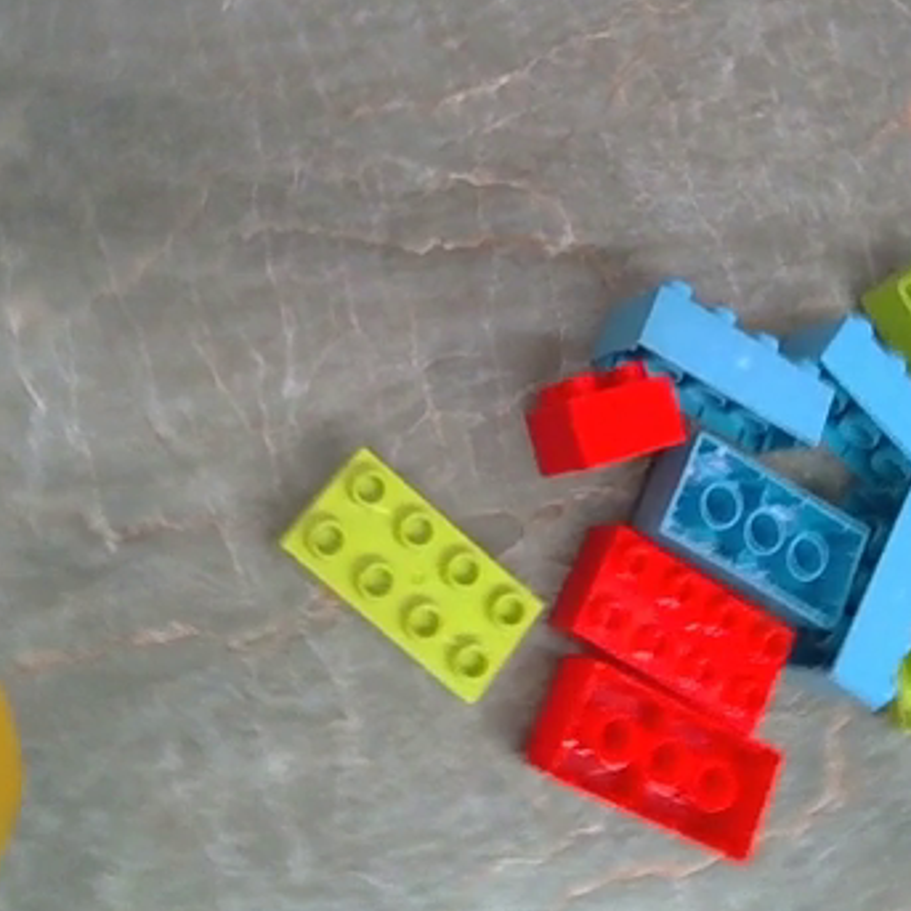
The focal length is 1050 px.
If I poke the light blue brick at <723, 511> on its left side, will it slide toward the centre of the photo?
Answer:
No.
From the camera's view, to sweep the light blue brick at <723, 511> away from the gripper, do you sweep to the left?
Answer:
No.
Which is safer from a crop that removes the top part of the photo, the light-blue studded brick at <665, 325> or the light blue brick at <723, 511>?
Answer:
The light blue brick.
